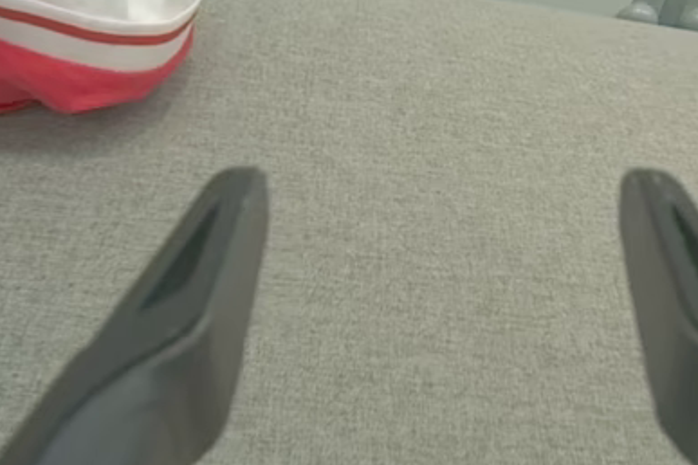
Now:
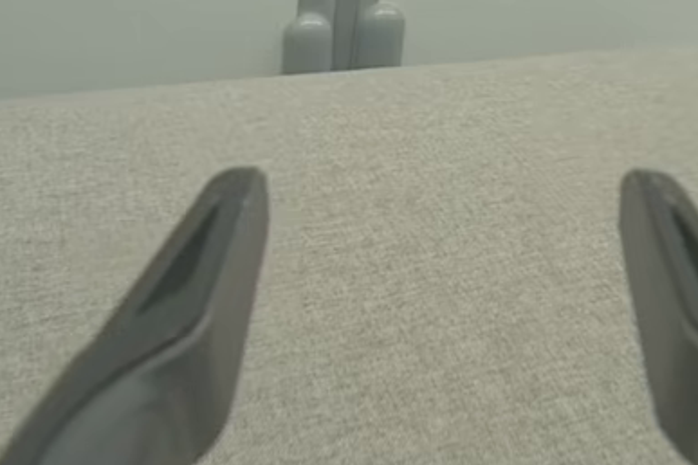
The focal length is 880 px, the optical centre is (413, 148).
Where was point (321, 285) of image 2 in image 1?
[685, 133]
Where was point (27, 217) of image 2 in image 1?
[498, 50]
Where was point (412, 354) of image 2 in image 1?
out of view
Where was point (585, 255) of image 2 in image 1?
out of view
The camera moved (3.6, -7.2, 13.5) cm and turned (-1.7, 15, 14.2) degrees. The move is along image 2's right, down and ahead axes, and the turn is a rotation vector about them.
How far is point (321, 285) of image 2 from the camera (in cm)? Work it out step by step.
Match in image 1: (685, 133)
Lens distortion: small
With the camera's turn undone = (685, 133) rotated by (1.7, -15, -14.2) degrees = (434, 72)
Disparity in y = 72 - 285 = -213 px
Pixels from centre = 72 - 148 = -76 px
Depth = (focal length * move down - pixels from centre * move ahead) / disparity = (880 * (-7.2) - (-76) * 13.5) / (-213) = (-6336 - (-1026)) / (-213) = -5310 / (-213) = 24.9 cm
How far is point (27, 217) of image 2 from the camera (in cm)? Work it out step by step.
Match in image 1: (498, 50)
Lens distortion: small
With the camera's turn undone = (498, 50) rotated by (1.7, -15, -14.2) degrees = (238, 33)
Disparity in x = 238 - 27 = 211 px
Pixels from centre = 238 - 413 = -175 px
Depth = (focal length * move right - pixels from centre * move ahead) / disparity = (880 * 3.6 - (-175) * 13.5) / 211 = (3168 - (-2362.5)) / 211 = 5530.5 / 211 = 26.2 cm
